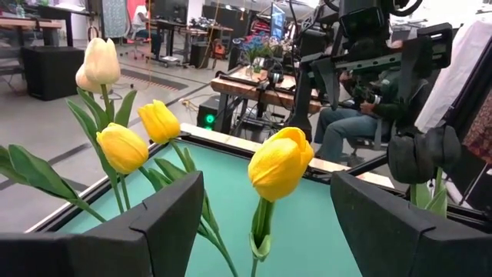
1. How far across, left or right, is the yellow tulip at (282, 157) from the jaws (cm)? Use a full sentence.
The side-to-side move that centers the gripper on the yellow tulip at (282, 157) is 0.9 centimetres right.
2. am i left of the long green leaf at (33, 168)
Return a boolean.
False
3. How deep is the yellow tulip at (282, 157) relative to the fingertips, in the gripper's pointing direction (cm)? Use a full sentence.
The forward offset of the yellow tulip at (282, 157) from the gripper's fingertips along the gripper's pointing direction is 3.1 centimetres.
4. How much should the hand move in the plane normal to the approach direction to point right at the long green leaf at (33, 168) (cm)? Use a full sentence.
The in-plane displacement from the gripper axis to the long green leaf at (33, 168) amounts to 17.6 centimetres left and 3.0 centimetres down.
